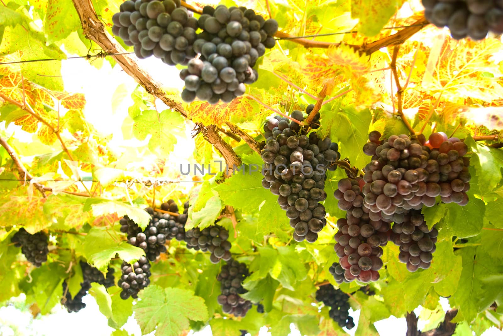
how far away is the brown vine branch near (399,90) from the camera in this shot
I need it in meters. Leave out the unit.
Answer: 0.586
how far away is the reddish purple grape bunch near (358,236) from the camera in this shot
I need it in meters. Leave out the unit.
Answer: 0.633
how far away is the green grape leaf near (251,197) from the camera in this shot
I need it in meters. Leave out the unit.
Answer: 0.725
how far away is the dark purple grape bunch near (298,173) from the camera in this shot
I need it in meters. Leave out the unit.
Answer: 0.620
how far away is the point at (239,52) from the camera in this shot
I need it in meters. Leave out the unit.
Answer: 0.489
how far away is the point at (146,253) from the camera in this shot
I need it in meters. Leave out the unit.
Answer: 0.988
